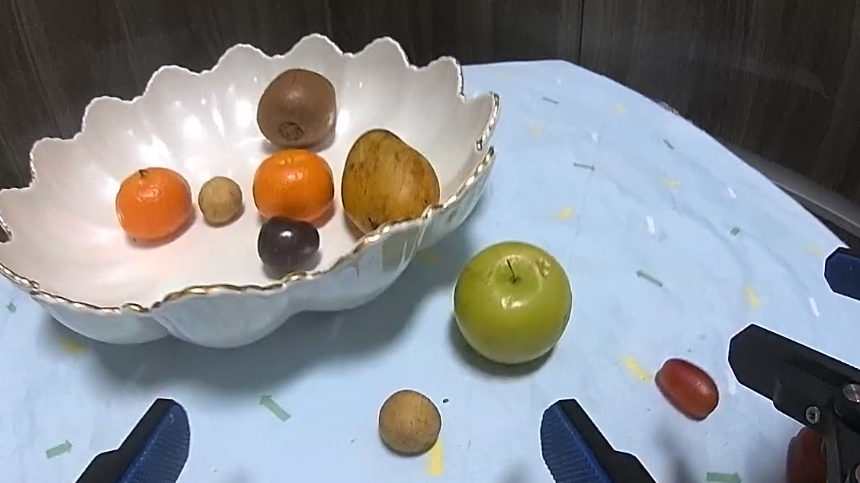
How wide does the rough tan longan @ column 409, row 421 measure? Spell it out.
twenty-two millimetres

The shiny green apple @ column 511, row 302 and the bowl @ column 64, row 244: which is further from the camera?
the bowl

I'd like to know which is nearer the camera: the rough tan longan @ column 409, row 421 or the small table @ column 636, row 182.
the rough tan longan

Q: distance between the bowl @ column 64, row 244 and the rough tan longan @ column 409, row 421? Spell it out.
two hundred fourteen millimetres

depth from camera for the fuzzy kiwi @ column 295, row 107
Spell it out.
two hundred ninety-three millimetres

